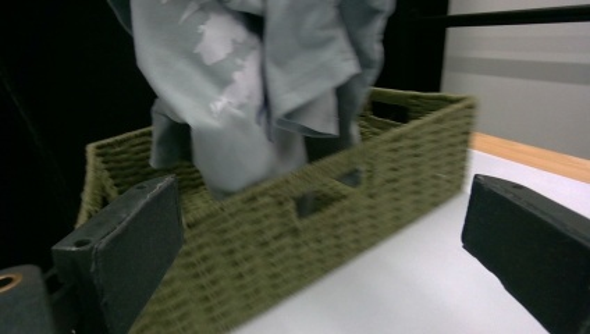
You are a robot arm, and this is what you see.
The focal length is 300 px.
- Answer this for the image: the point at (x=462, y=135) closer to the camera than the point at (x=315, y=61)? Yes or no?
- no
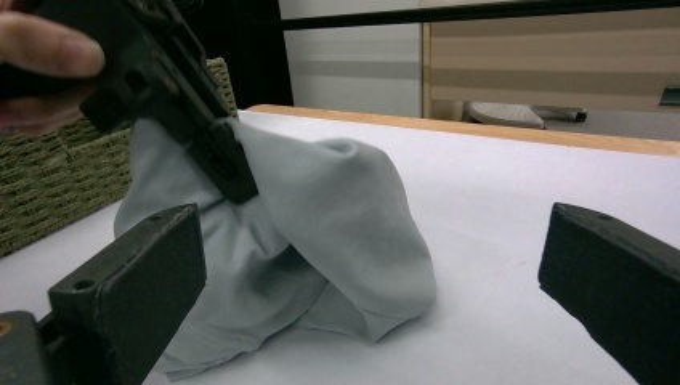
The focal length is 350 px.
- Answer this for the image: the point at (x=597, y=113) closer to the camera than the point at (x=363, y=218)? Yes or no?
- no
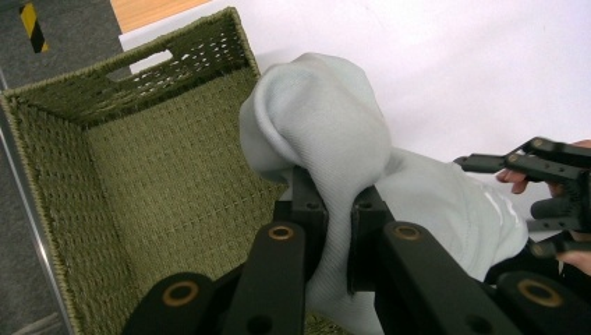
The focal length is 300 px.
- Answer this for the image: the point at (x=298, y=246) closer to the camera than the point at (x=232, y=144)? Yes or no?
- yes
